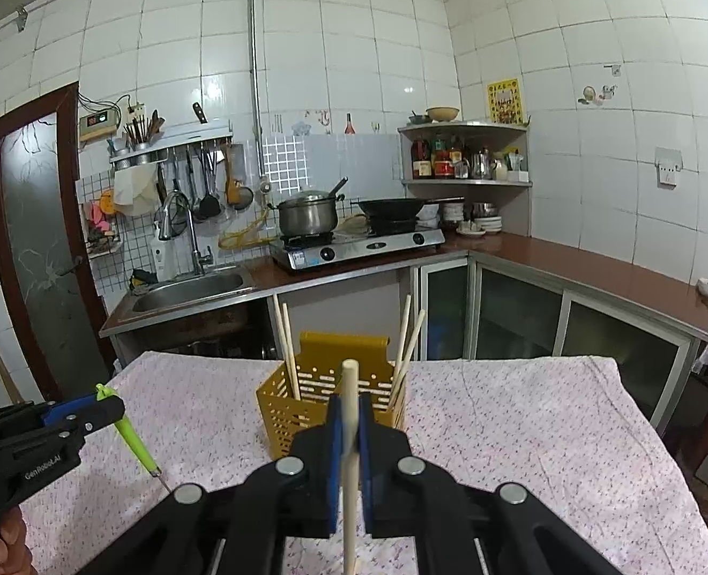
less depth (the single wooden chopstick @ x=349, y=478 vs pixel x=85, y=316) ... The single wooden chopstick @ x=349, y=478
farther from viewpoint pixel x=87, y=249 vs pixel x=472, y=566 ... Pixel x=87, y=249
pixel x=522, y=440 or pixel x=259, y=340 in front ... Pixel x=522, y=440
pixel x=132, y=453 depth from viewpoint ... 0.373 metres
distance camera to pixel x=196, y=259 ... 1.353 metres
Euclidean distance the single wooden chopstick @ x=349, y=478 to pixel x=87, y=249 ... 1.631 metres
